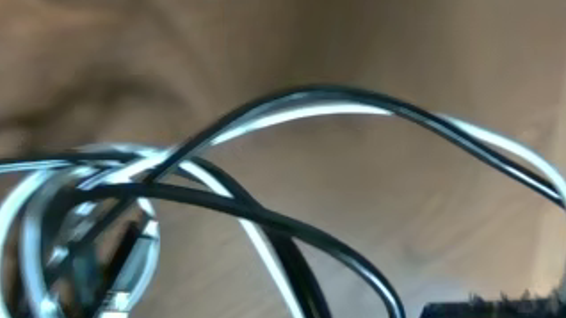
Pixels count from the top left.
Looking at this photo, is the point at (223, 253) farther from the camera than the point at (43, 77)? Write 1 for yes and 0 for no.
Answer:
1
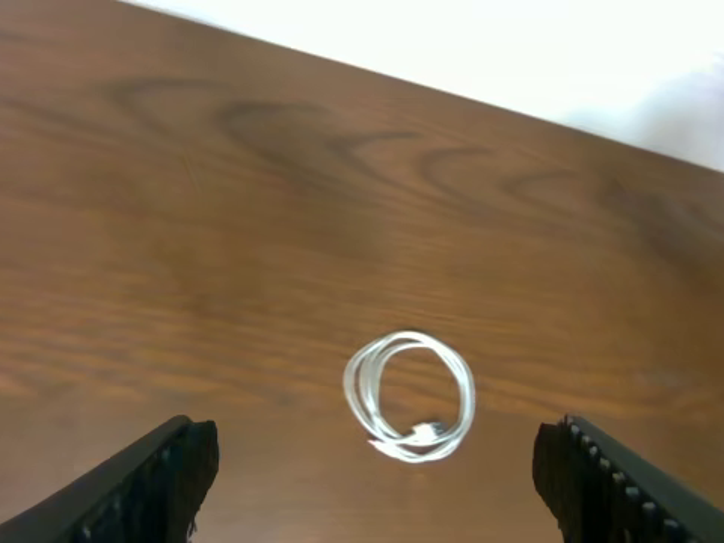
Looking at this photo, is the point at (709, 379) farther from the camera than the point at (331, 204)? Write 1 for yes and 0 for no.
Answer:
1
